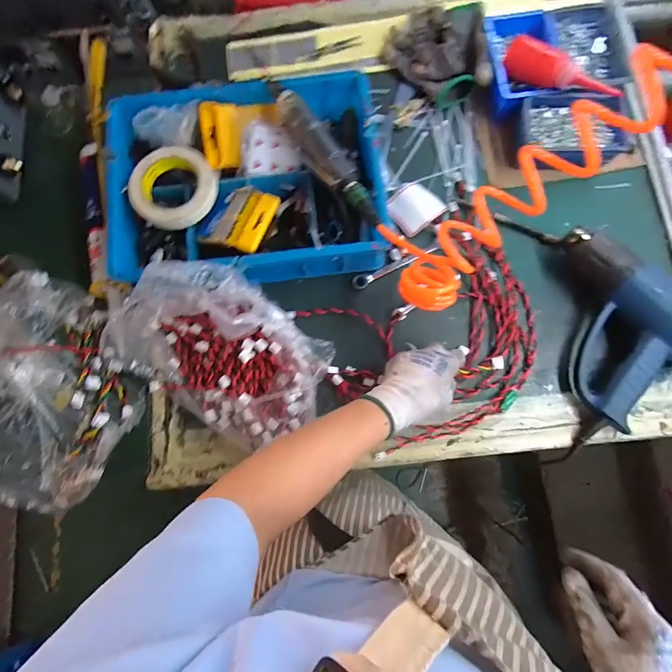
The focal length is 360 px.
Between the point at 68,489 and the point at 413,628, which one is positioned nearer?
the point at 413,628

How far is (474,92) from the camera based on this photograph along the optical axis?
0.581 meters

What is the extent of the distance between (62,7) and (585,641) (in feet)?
5.807

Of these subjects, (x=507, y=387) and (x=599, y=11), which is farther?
(x=599, y=11)

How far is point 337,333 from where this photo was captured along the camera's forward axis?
53.7 centimetres

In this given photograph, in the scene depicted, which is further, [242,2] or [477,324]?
[242,2]

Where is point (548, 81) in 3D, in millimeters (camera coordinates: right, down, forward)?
(315, -376, 532)

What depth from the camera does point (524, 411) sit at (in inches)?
19.47

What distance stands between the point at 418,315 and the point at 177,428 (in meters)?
0.384

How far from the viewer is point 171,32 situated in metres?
0.646

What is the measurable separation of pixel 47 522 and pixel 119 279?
4.120 ft

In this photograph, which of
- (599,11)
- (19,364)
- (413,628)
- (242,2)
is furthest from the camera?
(242,2)

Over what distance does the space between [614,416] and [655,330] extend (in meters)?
0.126

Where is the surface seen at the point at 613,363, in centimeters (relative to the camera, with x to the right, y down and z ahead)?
(38.3, 3.8, 49.6)

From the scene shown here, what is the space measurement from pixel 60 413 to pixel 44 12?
1356 mm

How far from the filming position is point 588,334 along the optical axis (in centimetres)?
49.0

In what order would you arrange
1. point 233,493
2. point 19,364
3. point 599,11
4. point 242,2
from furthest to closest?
point 242,2, point 599,11, point 19,364, point 233,493

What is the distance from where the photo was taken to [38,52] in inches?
47.66

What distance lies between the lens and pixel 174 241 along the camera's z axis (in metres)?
0.527

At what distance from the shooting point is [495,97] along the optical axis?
0.549m

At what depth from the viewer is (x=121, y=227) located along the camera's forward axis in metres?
0.493

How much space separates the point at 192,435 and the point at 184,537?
267 mm

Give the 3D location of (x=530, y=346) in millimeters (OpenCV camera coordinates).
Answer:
(274, 15, 506)
